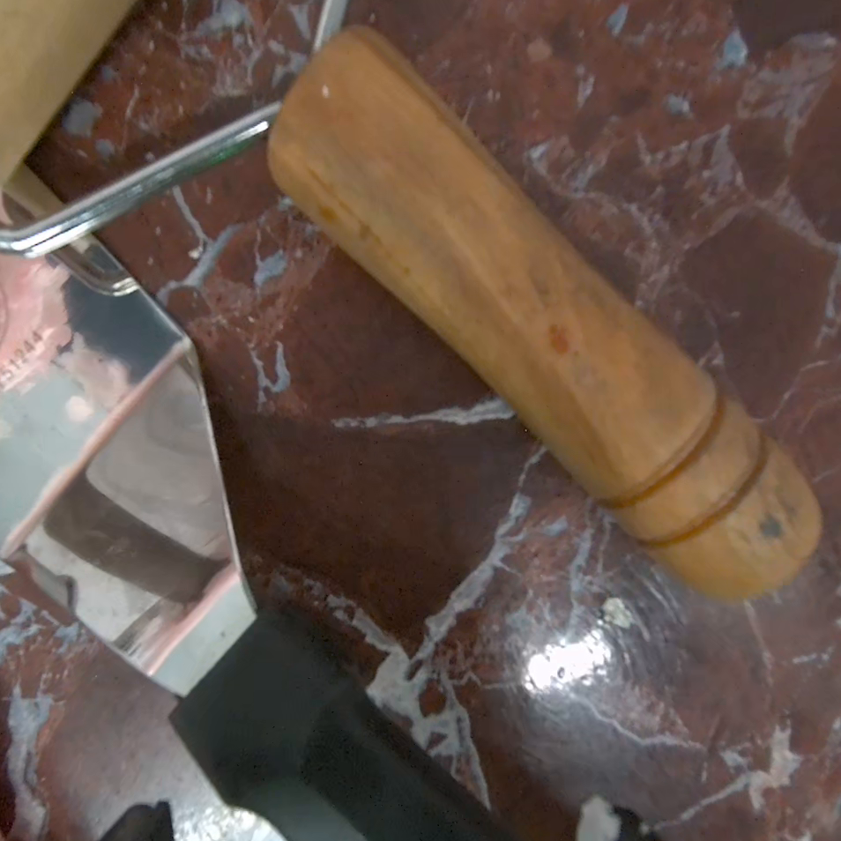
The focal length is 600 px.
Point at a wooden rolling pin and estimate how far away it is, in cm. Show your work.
Pixel: (380, 161)
Opposite edges: (298, 79), (787, 580)
Apparent size = sqrt((787 - 298)**2 + (580 - 79)**2) = 700 px
True size ~ 11.4 cm
Depth = focal length * true size / apparent size = 600 * 11.4 / 700 = 9.8 cm
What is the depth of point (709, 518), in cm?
10.2
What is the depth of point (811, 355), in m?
0.124
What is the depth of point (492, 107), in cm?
11.9
